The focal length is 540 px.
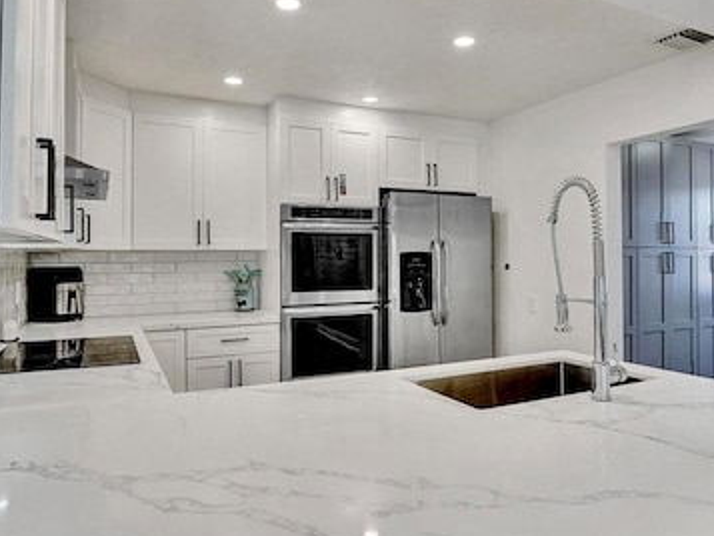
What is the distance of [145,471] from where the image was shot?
1.01m

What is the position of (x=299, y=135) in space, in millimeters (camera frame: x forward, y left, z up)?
(3598, 388, 901)

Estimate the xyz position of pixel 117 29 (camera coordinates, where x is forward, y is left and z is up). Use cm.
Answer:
(250, 112, 112)

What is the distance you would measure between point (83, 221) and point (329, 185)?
1529 mm

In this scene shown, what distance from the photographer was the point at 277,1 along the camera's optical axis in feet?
7.26

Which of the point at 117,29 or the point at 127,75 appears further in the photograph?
the point at 127,75

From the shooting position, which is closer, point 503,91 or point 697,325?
point 503,91

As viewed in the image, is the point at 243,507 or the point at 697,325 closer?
the point at 243,507

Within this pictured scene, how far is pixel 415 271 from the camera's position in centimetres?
376

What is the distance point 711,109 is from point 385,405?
7.90ft

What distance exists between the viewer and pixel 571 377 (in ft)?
6.94

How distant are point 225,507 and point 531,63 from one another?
111 inches

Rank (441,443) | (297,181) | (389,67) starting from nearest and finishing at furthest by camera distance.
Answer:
(441,443) < (389,67) < (297,181)

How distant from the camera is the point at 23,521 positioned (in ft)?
2.68

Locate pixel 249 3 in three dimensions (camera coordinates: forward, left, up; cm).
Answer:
(223, 45, 112)

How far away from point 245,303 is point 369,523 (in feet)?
10.5

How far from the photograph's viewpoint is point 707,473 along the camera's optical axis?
1.02 m

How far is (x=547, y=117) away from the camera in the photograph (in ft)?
12.1

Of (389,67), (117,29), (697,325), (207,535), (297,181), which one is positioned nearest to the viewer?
(207,535)

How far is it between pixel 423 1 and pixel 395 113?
170cm

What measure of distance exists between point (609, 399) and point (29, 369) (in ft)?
6.31

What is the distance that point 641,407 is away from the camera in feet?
4.86

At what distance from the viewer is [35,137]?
107cm
